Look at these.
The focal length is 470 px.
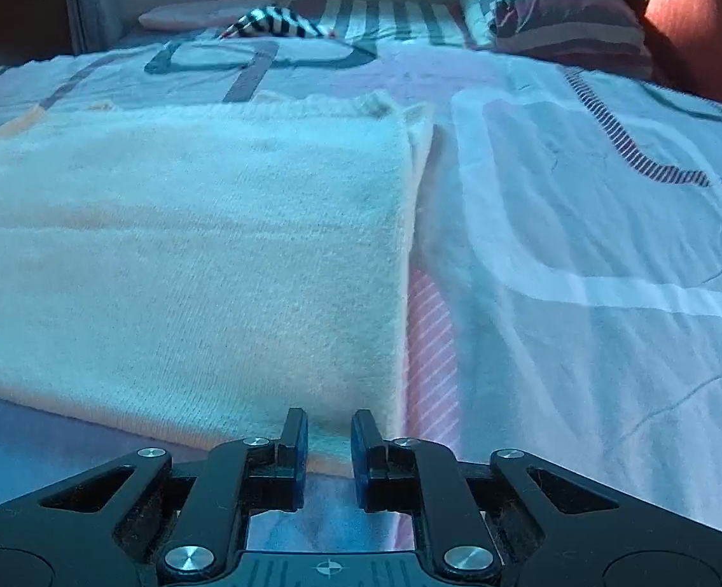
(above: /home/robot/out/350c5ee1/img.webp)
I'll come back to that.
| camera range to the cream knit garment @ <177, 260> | 22.7 cm. |
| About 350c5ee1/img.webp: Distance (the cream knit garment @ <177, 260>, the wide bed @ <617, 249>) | 24.6 cm. |
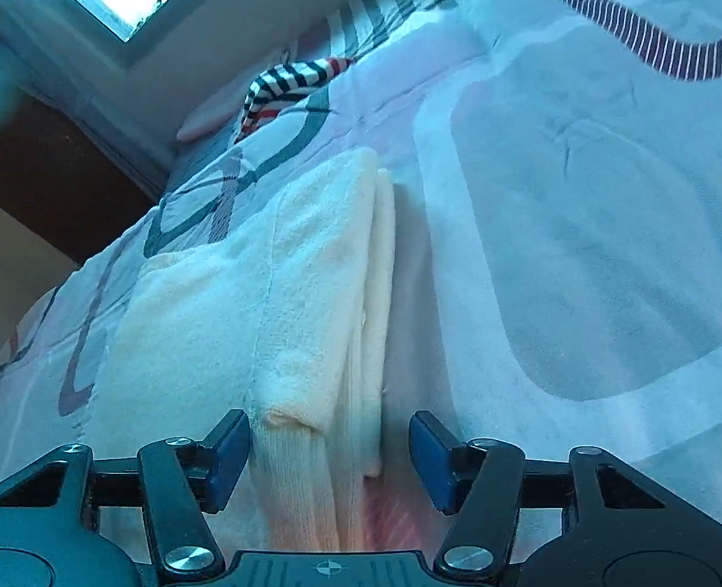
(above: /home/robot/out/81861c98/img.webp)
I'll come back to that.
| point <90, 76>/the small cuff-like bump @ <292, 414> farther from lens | Point <90, 76>. |
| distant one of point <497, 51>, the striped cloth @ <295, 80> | The striped cloth @ <295, 80>. |
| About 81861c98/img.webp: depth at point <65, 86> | 162.7 cm. |
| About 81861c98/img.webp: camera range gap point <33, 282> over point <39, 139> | 42.1 cm. |
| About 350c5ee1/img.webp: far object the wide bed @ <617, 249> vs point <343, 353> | The wide bed @ <617, 249>. |
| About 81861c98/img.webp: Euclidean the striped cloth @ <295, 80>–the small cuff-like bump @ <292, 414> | 83.8 cm. |
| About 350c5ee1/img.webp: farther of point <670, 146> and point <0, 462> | Point <670, 146>. |
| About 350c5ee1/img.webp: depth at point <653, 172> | 32.0 cm. |
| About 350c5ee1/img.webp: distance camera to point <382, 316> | 20.8 cm. |
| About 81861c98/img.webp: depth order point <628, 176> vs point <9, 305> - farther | Point <9, 305>. |
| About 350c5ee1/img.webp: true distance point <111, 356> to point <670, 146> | 46.1 cm. |
